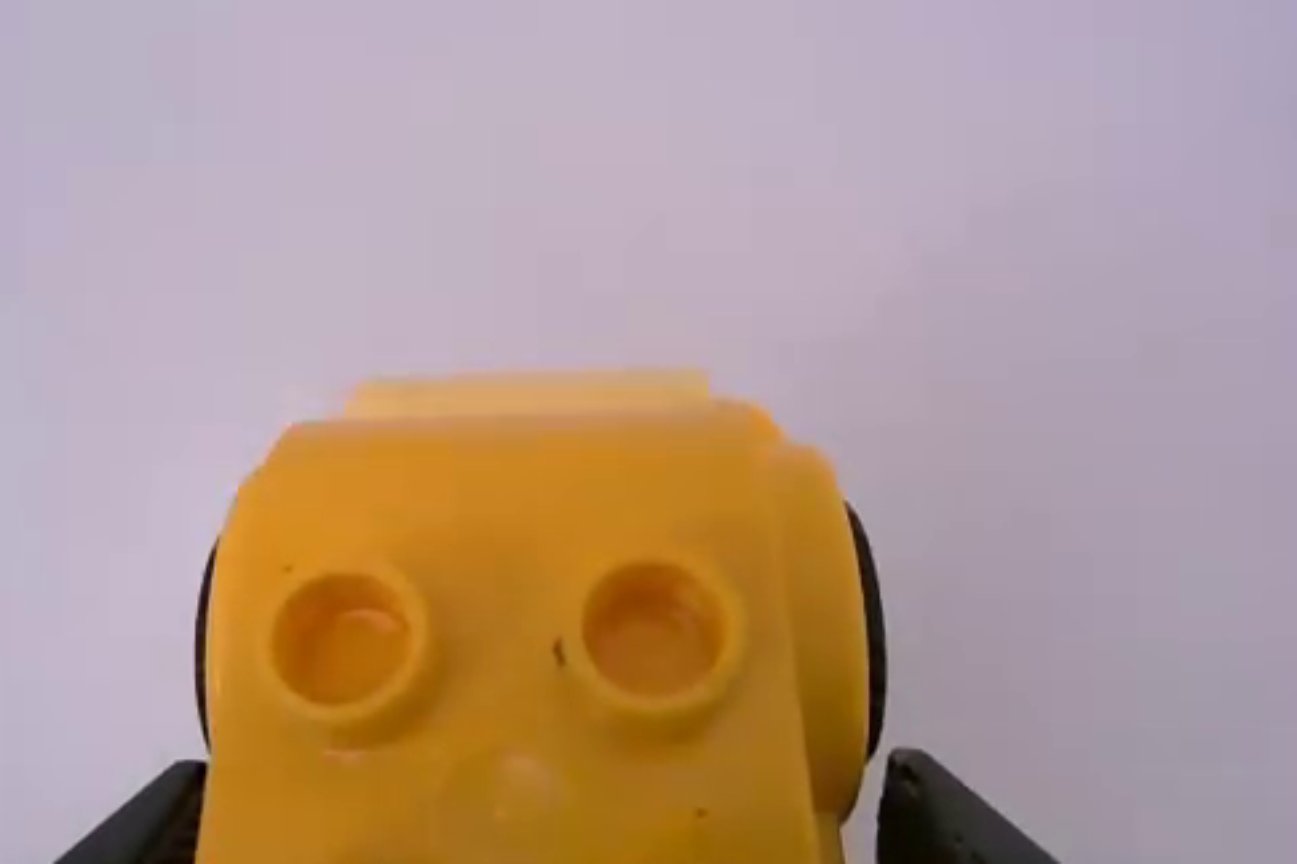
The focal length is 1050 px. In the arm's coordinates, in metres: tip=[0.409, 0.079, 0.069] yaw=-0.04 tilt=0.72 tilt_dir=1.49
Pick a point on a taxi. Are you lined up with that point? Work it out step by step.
Taxi: pixel (498, 664)
Where the gripper would land if it went straight down: (548, 819)
Error right in the picture ≈ -0.005 m
Error up in the picture ≈ 0.013 m
Picture right, in the arm's axes = (cos(yaw), sin(yaw)) = (cos(-0.04), sin(-0.04)) = (0.999, -0.040)
Picture up, in the arm's axes = (-sin(yaw), cos(yaw)) = (0.040, 0.999)
Move = error right × picture right + error up × picture up = -0.005 × (0.999, -0.040) + 0.013 × (0.040, 0.999) = (-0.004, 0.013) m
New position = tip + move = (0.409, 0.079) + (-0.004, 0.013) = (0.405, 0.092) m
Length of the move = √((-0.004)² + 0.013²) = 0.014 m
Lined up (within 0.02 m)? 0.014 < 0.02, so yes
